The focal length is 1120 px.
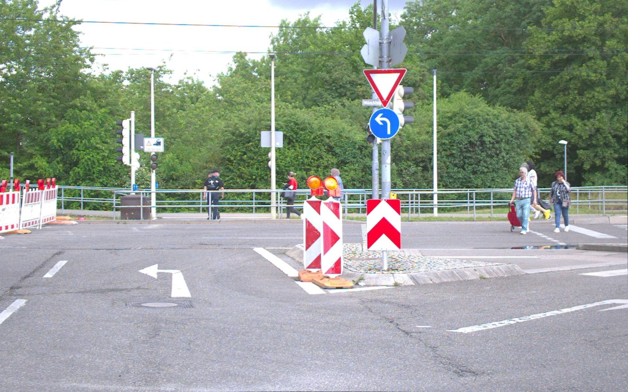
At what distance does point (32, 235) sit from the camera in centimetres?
2741

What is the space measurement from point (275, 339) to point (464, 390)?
2.96 m

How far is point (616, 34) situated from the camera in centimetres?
7494

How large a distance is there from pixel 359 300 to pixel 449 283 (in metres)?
2.25

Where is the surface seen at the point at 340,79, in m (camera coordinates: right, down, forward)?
(1.79, -7.14, 71.70)

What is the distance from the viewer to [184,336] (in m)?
11.0

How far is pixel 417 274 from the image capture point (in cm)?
1629

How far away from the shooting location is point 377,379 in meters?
8.73

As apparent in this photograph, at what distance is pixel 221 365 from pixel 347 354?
1246 mm

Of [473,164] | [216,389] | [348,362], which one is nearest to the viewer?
[216,389]

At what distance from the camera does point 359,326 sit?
38.9 feet

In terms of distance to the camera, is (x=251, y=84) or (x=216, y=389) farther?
(x=251, y=84)

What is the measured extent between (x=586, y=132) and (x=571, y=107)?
7.58 metres

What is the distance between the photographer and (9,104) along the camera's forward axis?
4947cm

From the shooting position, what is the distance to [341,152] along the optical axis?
49.5 meters

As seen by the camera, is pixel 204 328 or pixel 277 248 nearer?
pixel 204 328

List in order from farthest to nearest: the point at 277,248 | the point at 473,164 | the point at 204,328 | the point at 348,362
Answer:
1. the point at 473,164
2. the point at 277,248
3. the point at 204,328
4. the point at 348,362

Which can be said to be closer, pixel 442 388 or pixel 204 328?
pixel 442 388

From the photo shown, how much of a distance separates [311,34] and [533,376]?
6778 cm

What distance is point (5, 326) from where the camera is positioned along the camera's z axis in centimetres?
1140

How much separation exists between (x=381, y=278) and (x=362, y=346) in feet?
18.8

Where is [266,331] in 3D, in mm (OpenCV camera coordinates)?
(-465, 1407, 11371)

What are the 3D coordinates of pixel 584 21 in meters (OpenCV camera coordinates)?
(17.59, -10.95, 72.31)
